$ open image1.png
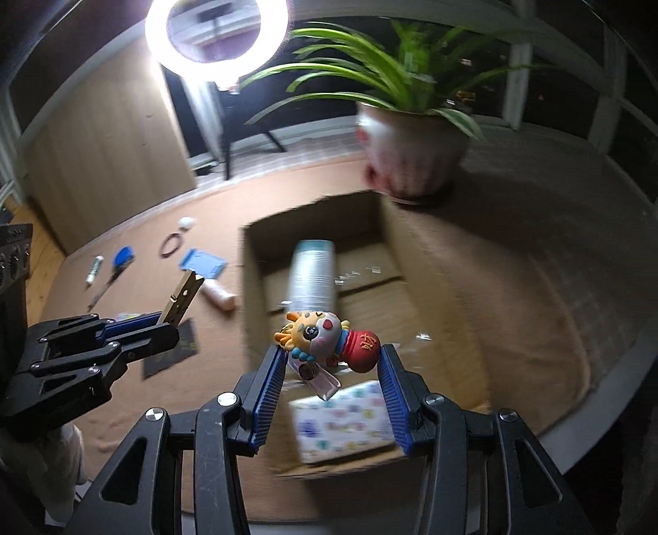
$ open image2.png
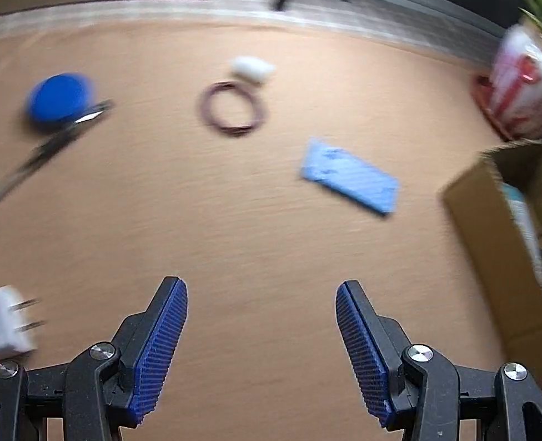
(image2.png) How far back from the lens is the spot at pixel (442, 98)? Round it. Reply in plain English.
The camera is separated from the spot at pixel (442, 98) by 15 in.

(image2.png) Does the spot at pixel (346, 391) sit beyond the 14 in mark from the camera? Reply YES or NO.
NO

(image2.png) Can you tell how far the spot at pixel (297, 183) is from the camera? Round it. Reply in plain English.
The spot at pixel (297, 183) sits 10 in from the camera.

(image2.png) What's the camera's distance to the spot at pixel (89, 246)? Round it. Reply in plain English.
Relative to the camera, the spot at pixel (89, 246) sits at a depth of 7 in.

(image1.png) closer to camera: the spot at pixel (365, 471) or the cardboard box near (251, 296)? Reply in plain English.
Out of the spot at pixel (365, 471) and the cardboard box near (251, 296), closest to the camera is the spot at pixel (365, 471).

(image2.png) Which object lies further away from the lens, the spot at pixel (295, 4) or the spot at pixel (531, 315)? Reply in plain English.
As for the spot at pixel (295, 4) and the spot at pixel (531, 315), the farther away is the spot at pixel (295, 4).

